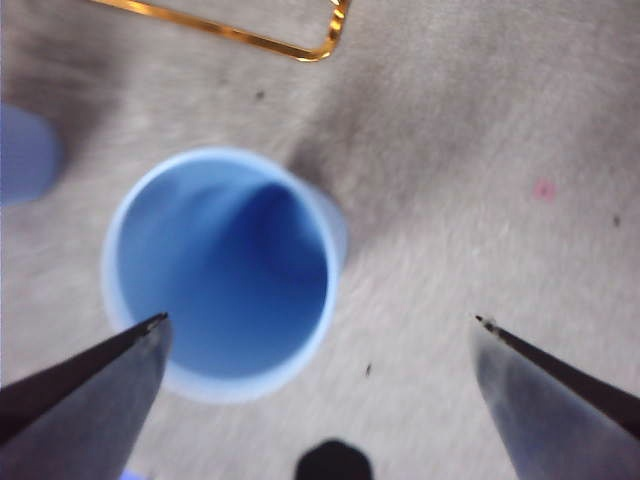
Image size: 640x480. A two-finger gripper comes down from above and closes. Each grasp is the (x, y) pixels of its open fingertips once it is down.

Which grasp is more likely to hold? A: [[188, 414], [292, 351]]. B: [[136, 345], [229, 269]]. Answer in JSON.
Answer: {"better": "B", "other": "finger_hits_object"}

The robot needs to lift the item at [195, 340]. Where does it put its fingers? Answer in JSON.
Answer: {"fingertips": [[159, 314], [288, 158]]}

